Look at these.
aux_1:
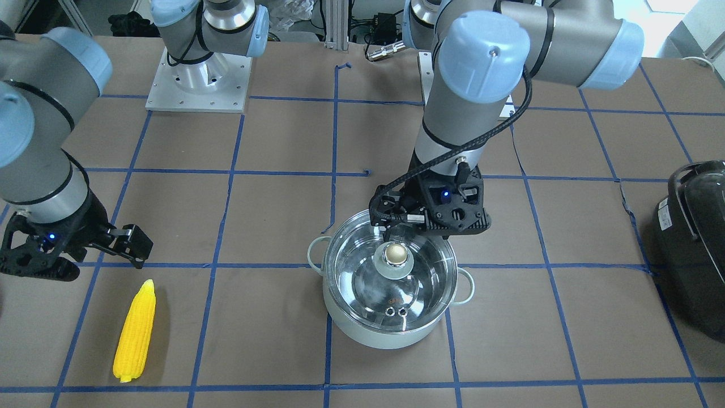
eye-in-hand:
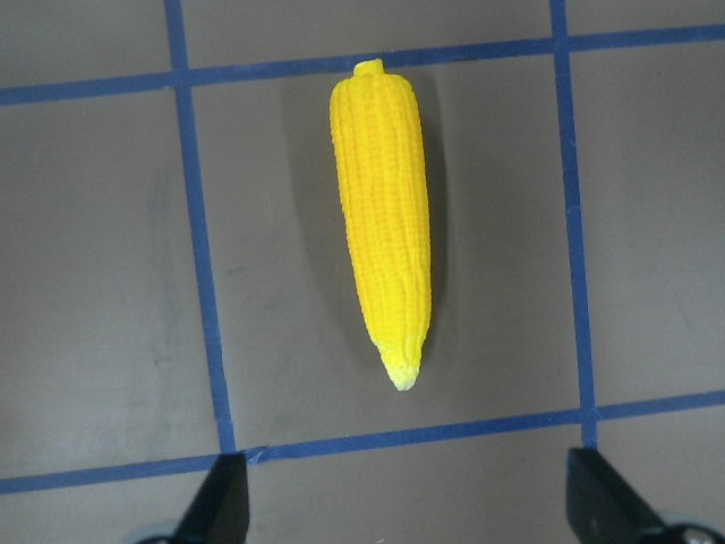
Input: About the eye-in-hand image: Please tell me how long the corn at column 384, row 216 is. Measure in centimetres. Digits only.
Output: 19.1
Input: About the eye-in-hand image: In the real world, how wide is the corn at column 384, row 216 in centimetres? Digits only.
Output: 4.9
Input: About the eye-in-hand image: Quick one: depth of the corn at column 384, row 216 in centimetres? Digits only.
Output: 29.1
